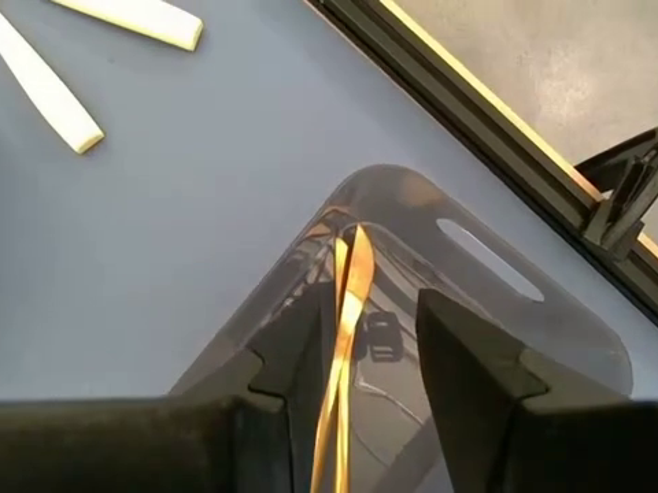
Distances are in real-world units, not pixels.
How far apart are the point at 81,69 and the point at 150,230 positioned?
10.6 centimetres

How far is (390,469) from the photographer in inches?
9.53

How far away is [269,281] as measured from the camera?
0.250m

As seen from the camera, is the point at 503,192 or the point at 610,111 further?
the point at 610,111

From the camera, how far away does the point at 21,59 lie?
0.832 feet

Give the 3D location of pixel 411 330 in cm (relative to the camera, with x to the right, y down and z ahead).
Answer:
(4.6, 4.7, 24.9)

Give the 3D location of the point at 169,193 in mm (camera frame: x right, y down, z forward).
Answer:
(-92, -30, 253)

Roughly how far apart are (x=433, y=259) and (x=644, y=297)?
12.1 centimetres

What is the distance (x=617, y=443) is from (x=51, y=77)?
306mm

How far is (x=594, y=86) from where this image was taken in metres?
1.199

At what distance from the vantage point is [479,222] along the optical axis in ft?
0.853

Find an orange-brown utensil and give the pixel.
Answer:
(342, 340)

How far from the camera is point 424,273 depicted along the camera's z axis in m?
0.250

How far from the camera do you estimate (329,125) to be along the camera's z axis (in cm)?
26.2

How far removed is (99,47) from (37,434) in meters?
0.286

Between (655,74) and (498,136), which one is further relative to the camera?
(655,74)

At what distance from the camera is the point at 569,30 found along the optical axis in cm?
120.9
